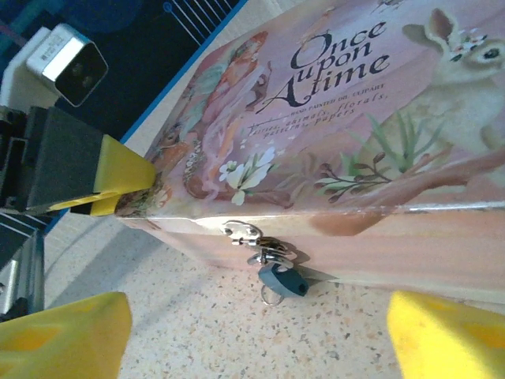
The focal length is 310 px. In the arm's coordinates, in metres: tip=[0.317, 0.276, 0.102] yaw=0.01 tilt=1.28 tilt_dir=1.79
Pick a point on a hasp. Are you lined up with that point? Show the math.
Hasp: at (241, 230)
Spot straight below the gripper: (365, 371)
Error right in the image ≈ -0.020 m
Error up in the image ≈ 0.046 m
Image right, in the arm's axes = (cos(yaw), sin(yaw)) = (cos(0.01), sin(0.01)) = (1.000, 0.010)
Image up, in the arm's axes = (-sin(yaw), cos(yaw)) = (-0.010, 1.000)
Move = error right × image right + error up × image up = -0.020 × (1.000, 0.010) + 0.046 × (-0.010, 1.000) = (-0.020, 0.046) m
Target = tip + move = (0.317, 0.276) + (-0.020, 0.046) = (0.297, 0.322) m
Distance to move = √((-0.020)² + 0.046²) = 0.050 m
Lined up (within 0.02 m)? 0.050 ≥ 0.02, so no
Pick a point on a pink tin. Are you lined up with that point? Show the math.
Pink tin: at (355, 118)
Spot straight below the gripper: (365, 371)
Error right in the image ≈ 0.045 m, ignoring height (the point only appears left of the landing spot because of the viewpoint)
Error up in the image ≈ 0.068 m
Image right, in the arm's axes = (cos(yaw), sin(yaw)) = (cos(0.01), sin(0.01)) = (1.000, 0.010)
Image up, in the arm's axes = (-sin(yaw), cos(yaw)) = (-0.010, 1.000)
Move = error right × image right + error up × image up = 0.045 × (1.000, 0.010) + 0.068 × (-0.010, 1.000) = (0.044, 0.068) m
Target = tip + move = (0.317, 0.276) + (0.044, 0.068) = (0.361, 0.344) m
Distance to move = √(0.044² + 0.068²) = 0.081 m
Lined up (within 0.02 m)? 0.081 ≥ 0.02, so no
